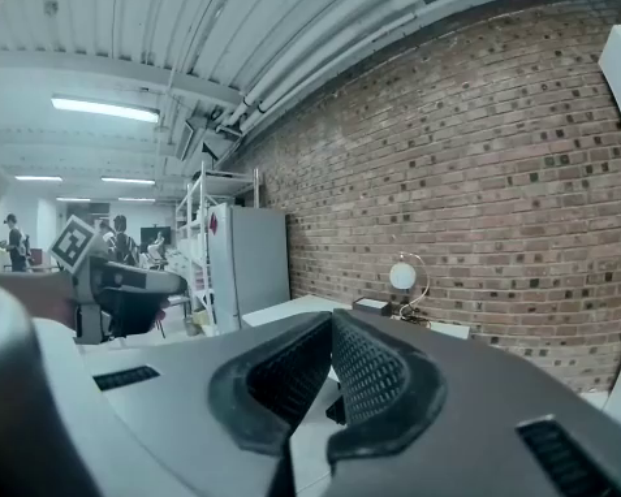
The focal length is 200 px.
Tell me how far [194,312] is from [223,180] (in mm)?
1667

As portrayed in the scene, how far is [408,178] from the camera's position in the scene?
95.0 centimetres

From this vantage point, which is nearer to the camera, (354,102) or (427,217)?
(427,217)

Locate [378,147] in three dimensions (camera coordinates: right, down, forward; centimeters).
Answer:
(41.2, -61.4, 105.3)

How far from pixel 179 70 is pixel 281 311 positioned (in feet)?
8.036

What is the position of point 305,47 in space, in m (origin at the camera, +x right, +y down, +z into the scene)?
(-0.077, -1.308, 0.895)

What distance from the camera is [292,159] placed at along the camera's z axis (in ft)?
5.615

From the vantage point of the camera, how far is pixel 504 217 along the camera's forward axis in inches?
24.55

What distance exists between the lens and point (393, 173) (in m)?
1.007

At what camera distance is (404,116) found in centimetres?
88.8

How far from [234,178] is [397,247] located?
5.857 ft

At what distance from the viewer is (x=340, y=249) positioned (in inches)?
54.63

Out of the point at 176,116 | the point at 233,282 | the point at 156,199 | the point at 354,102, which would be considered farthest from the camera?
the point at 156,199

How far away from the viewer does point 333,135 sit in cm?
130.7

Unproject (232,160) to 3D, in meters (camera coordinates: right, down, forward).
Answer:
(-1.315, -1.391, 2.943)

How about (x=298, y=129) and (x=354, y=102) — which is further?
(x=298, y=129)

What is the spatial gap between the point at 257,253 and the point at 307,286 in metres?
0.508

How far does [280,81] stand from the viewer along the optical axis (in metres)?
1.316

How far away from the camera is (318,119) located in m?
1.410

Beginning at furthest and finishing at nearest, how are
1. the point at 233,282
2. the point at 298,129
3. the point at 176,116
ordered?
1. the point at 176,116
2. the point at 298,129
3. the point at 233,282

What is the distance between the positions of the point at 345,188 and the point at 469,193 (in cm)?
77.8

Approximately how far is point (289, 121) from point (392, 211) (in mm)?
1417
